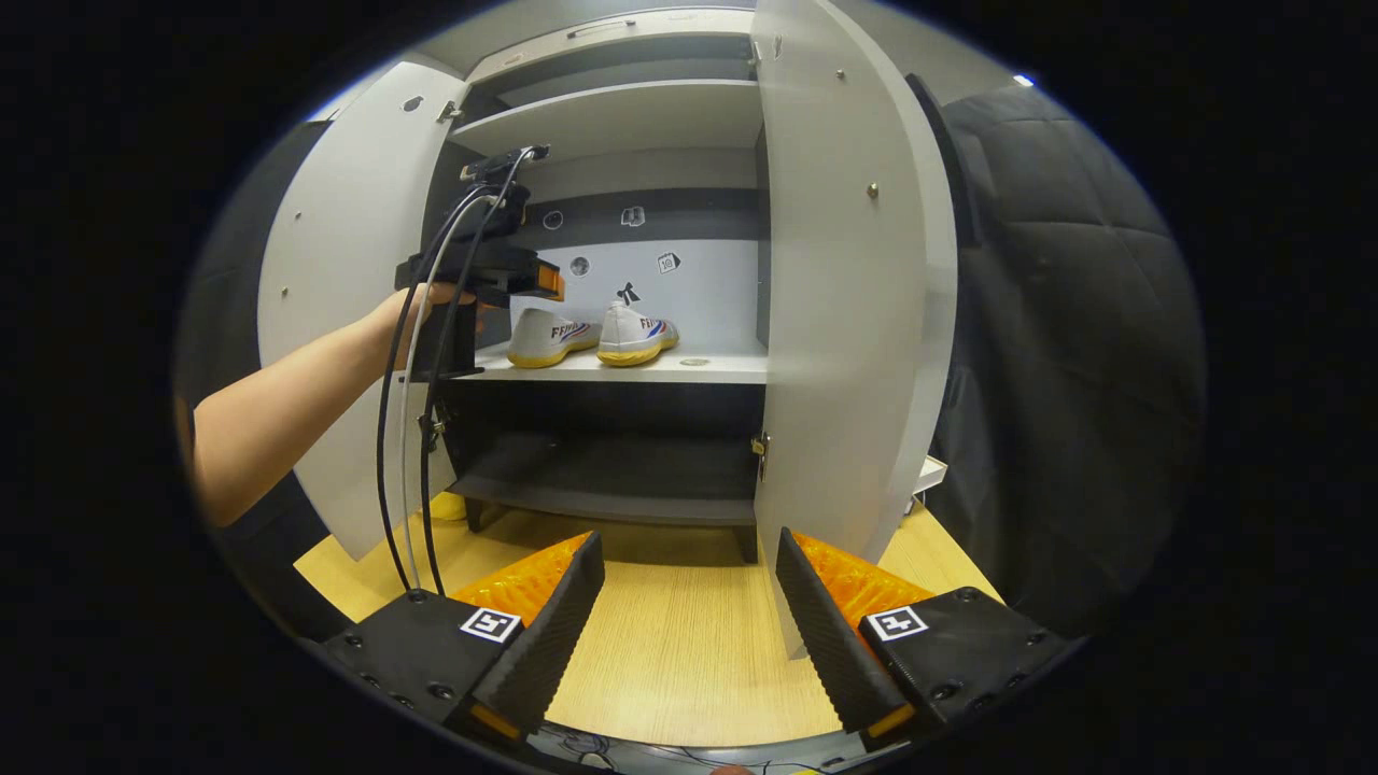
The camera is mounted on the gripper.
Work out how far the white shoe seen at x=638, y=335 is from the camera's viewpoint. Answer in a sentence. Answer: Measured from the camera, the white shoe seen at x=638, y=335 is 36.3 cm away.
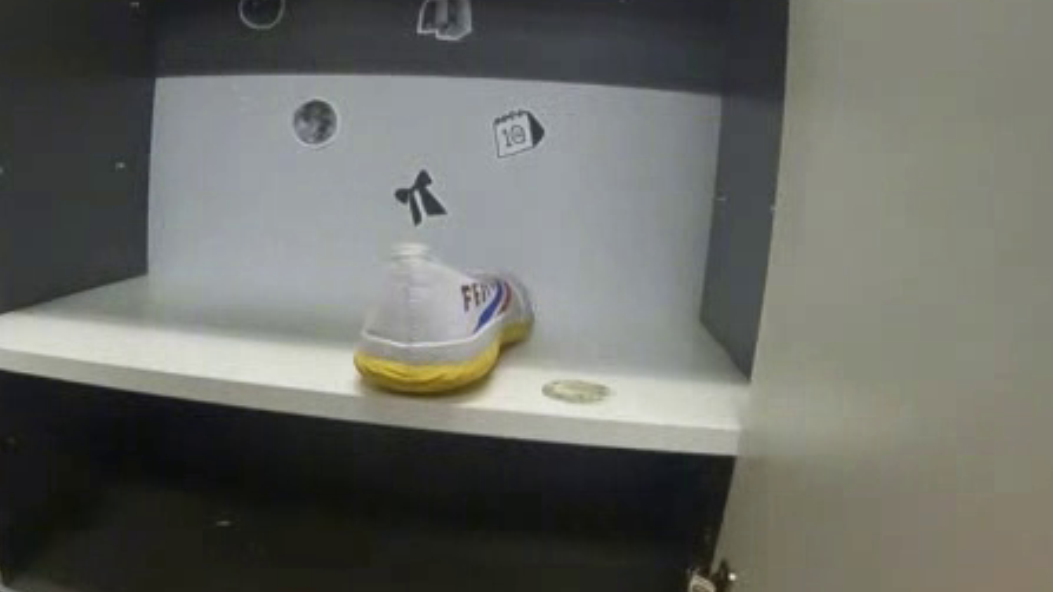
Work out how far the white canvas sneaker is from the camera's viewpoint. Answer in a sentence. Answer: Measured from the camera, the white canvas sneaker is 34.7 cm away.
